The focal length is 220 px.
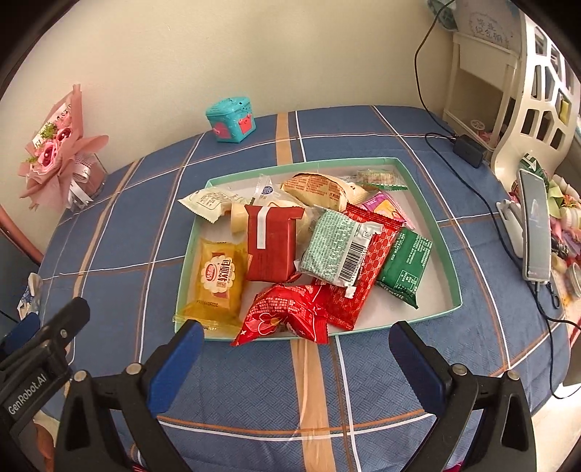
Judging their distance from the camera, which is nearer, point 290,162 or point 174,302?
point 174,302

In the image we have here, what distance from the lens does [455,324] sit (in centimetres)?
18.5

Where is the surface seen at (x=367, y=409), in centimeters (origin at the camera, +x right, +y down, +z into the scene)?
(6.6, 14.0, 16.0)

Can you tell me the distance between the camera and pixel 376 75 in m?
0.405

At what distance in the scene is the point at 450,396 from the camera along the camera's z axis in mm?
50

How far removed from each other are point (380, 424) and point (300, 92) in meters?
0.643

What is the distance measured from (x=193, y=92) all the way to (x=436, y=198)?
0.591 metres

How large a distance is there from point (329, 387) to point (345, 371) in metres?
0.022

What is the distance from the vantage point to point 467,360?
6.35 inches

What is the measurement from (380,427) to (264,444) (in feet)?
0.351

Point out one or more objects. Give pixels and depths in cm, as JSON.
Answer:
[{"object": "yellow pack", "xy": [217, 280], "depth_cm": 19.7}, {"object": "flat red pack", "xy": [370, 261], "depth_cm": 20.0}, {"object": "dark green pack", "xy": [405, 267], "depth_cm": 20.0}, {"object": "red box", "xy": [271, 247], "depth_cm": 19.7}, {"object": "green-white pack", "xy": [336, 251], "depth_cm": 18.8}, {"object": "red pouch", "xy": [287, 321], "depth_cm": 17.1}]

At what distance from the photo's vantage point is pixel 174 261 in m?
0.276

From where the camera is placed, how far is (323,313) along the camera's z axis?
0.185m

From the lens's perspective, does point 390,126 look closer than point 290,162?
No

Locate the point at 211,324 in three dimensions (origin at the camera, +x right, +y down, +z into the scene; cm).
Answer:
(-7.8, 6.4, 19.3)

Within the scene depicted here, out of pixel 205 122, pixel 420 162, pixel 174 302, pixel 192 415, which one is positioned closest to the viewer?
pixel 192 415

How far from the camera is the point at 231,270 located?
0.207m

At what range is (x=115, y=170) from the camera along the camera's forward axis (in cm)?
52.6
